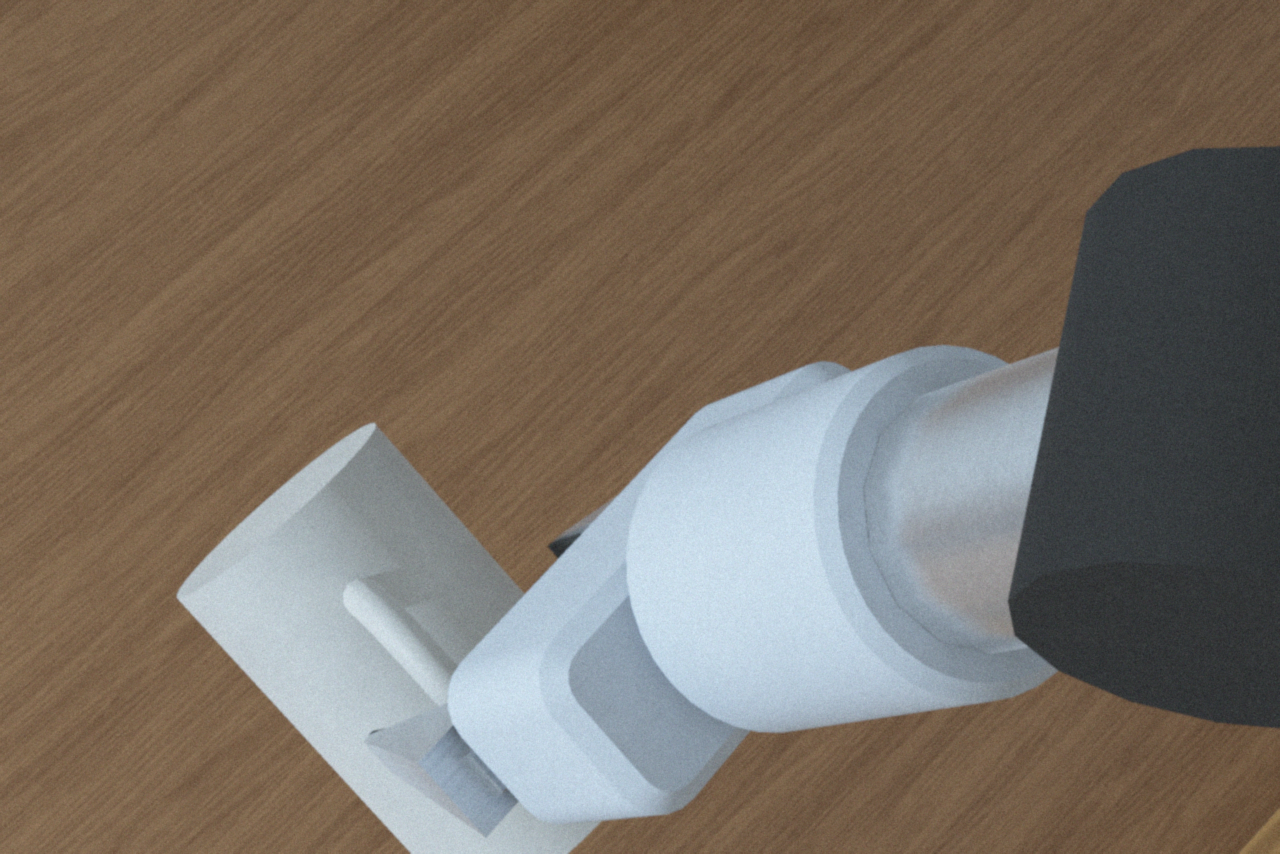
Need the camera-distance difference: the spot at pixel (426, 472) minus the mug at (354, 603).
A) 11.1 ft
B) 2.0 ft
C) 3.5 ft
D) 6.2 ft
C) 3.5 ft
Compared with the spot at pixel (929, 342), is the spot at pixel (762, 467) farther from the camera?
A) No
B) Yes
A) No
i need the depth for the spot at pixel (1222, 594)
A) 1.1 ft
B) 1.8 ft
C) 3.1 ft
A) 1.1 ft
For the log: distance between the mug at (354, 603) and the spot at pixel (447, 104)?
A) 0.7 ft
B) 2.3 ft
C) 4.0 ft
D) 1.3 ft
C) 4.0 ft
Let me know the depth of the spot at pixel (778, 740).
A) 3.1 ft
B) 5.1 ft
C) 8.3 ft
B) 5.1 ft
